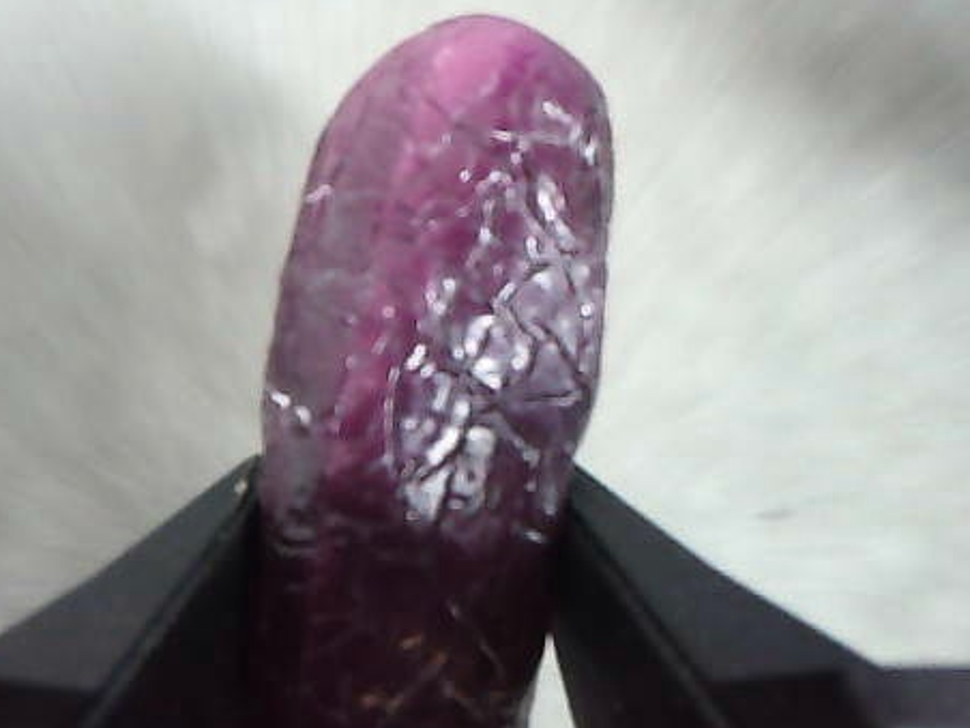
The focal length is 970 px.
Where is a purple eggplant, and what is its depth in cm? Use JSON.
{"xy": [436, 359], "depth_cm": 9.6}
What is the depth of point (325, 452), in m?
0.10
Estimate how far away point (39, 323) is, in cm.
27.4
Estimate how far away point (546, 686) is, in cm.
26.2
